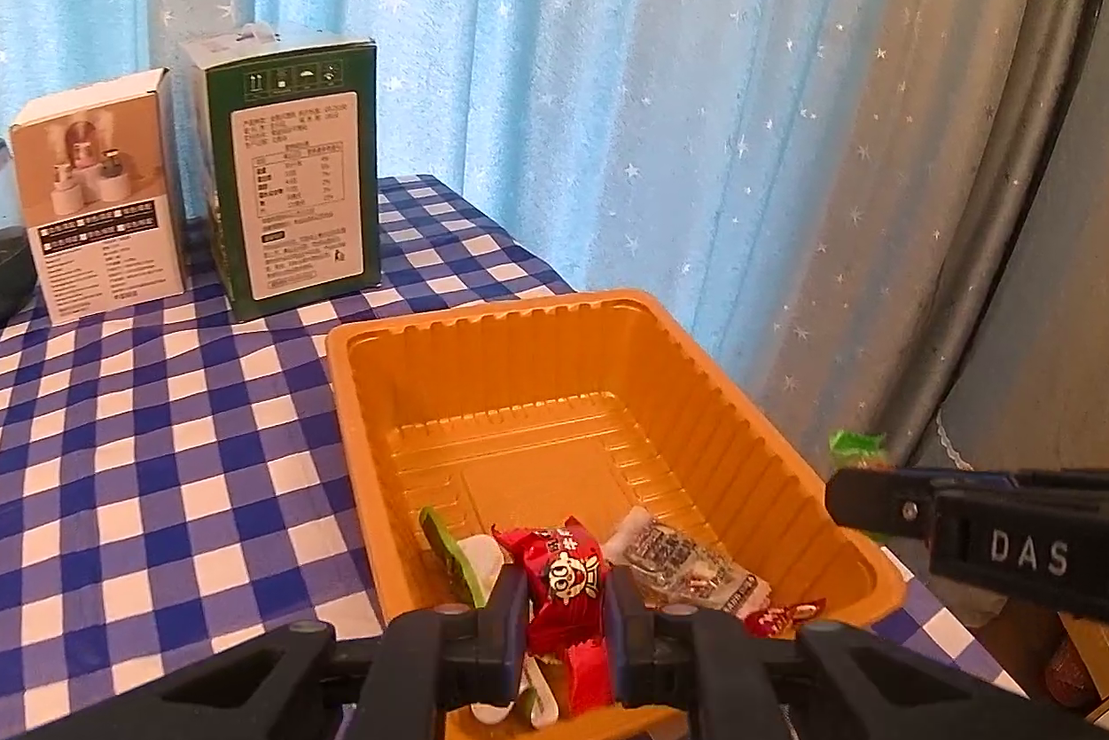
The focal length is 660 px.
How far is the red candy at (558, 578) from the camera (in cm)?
16.1
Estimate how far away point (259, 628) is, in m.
0.284
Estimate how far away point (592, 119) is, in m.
0.806
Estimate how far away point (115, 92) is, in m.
0.390
